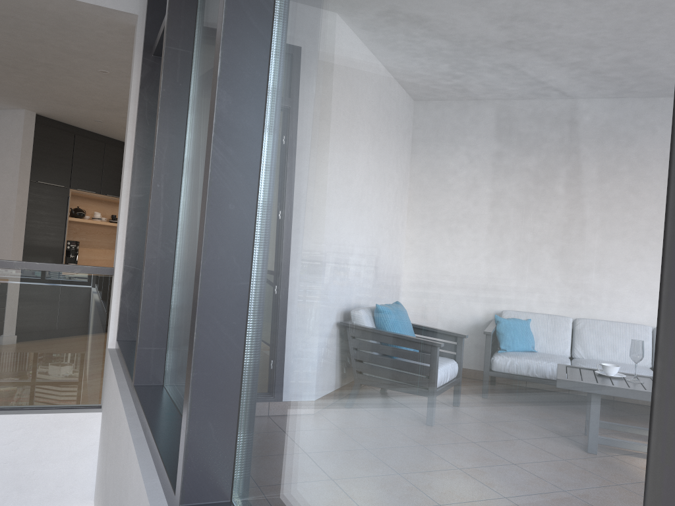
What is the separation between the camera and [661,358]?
28 cm

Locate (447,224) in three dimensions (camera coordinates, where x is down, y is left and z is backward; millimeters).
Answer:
(-33, -128, -680)

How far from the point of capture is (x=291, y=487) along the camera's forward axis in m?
1.06

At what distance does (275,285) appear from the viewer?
1240 millimetres

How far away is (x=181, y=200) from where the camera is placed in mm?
2517

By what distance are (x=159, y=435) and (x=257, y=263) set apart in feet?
2.68

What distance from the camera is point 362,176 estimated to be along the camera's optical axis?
90 centimetres

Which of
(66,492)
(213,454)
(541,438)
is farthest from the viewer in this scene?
(66,492)

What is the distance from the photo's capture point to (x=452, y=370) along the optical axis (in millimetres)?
647

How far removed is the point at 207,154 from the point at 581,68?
1.03m

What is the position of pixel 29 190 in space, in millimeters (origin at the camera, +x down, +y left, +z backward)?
(-735, 3592, -6828)

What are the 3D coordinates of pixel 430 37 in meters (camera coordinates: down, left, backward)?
(-0.28, -0.12, -0.75)

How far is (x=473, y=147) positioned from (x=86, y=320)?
3538 millimetres

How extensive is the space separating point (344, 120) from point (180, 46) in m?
1.83

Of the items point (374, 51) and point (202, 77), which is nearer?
point (374, 51)

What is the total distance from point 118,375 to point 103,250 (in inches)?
252

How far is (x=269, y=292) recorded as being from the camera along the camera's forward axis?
1.27 meters

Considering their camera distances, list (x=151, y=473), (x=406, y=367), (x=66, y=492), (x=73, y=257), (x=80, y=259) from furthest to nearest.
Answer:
(x=80, y=259)
(x=73, y=257)
(x=66, y=492)
(x=151, y=473)
(x=406, y=367)

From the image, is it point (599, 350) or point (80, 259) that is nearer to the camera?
point (599, 350)

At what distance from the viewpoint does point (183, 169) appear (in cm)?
254

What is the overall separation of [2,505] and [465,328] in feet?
12.3

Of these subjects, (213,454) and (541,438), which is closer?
(541,438)

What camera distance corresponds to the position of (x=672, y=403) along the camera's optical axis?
0.28 m
